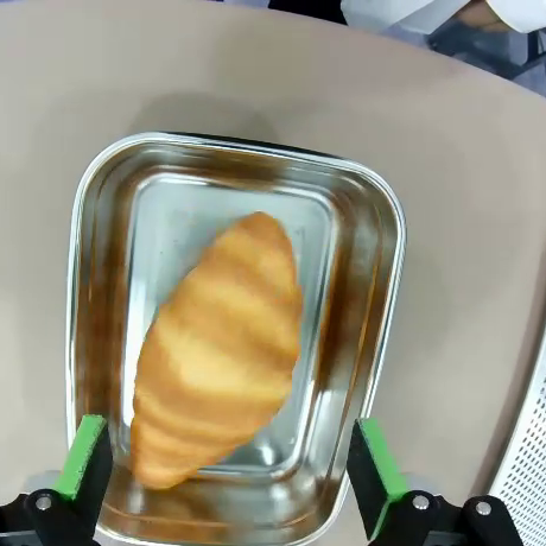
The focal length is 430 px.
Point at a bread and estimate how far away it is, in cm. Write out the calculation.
Pixel: (220, 347)
Edges: (147, 335), (291, 371)
Size in pixels = sqrt((291 - 147)^2 + (371 - 335)^2) = 148 px
Real size ≈ 6.3 cm
Distance = focal length * real size / size in pixels = 430 * 6.3 / 148 = 18.3 cm
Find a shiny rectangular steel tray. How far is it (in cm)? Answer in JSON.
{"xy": [157, 195], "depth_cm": 19.8}
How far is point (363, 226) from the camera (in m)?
0.184
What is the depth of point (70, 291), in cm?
15.7
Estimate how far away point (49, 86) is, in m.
0.181
